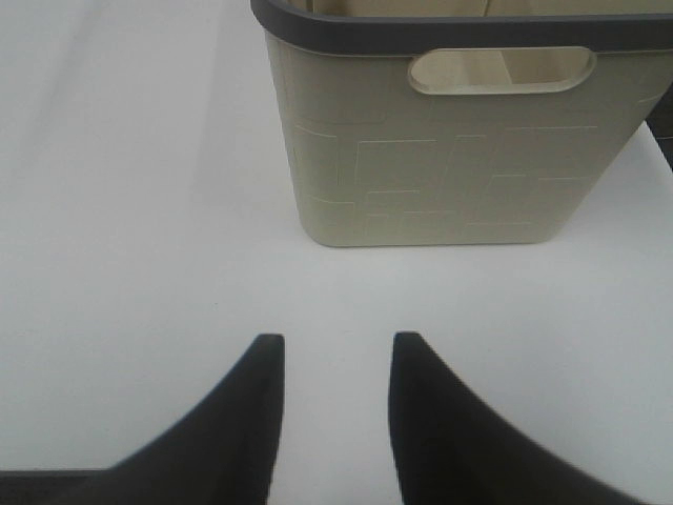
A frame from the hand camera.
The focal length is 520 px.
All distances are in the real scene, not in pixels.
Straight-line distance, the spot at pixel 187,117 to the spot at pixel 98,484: 19.1 inches.
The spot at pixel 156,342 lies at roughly 14.7 inches from the camera.
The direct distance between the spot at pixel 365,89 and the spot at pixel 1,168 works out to 14.5 inches.
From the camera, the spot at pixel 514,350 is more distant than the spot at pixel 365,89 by 3.5 inches.
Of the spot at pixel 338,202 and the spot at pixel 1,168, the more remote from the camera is the spot at pixel 1,168.
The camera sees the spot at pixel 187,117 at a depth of 20.1 inches.
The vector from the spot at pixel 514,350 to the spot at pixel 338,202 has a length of 6.3 inches.
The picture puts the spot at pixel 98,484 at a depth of 2.5 inches.
